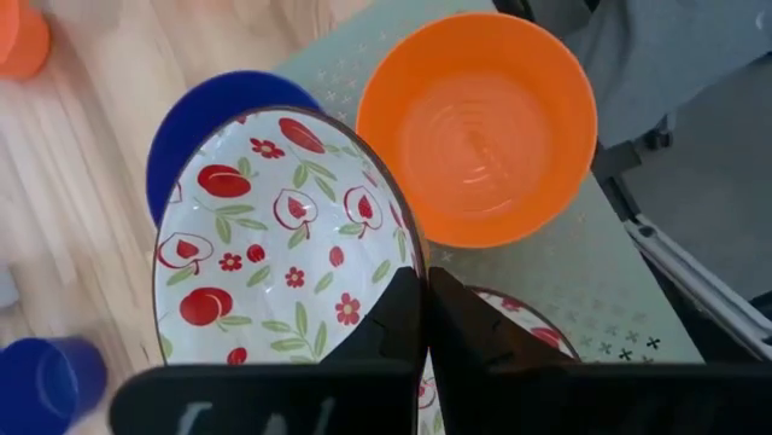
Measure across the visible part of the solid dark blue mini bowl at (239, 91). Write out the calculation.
True span ≈ 10.1 cm
Edge pixels: (146, 176), (283, 80)
Apparent span = √((283 − 146)² + (176 − 80)²) = 167 px
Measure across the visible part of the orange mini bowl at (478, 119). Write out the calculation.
True span ≈ 11.5 cm
Edge pixels: (421, 27), (549, 219)
Apparent span = √((549 − 421)² + (219 − 27)²) = 231 px
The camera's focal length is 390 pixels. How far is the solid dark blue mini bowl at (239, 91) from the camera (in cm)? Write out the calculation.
Distance from the camera = focal length × true span / apparent span = 390 × 10.1 / 167 = 23.6 cm
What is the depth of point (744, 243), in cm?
106.0
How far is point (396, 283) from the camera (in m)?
0.093
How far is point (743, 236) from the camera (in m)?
1.061
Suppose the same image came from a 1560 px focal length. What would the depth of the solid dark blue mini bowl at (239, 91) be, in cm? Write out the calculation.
Distance from the camera = focal length × true span / apparent span = 1560 × 10.1 / 167 = 94.3 cm
